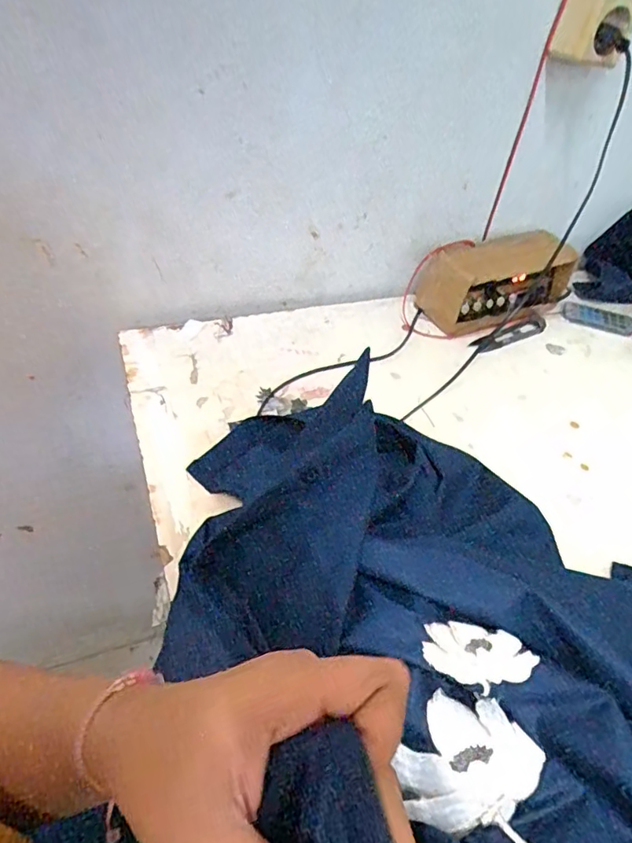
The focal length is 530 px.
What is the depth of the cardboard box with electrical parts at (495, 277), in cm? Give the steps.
Endpoints: (413, 300), (578, 258)
True size ≈ 20.8 cm
Size in the image = √((578 − 413)² + (300 − 258)²) = 170 px
Depth = focal length × true size ÷ size in the image = 530 × 20.8 ÷ 170 = 64.8 cm
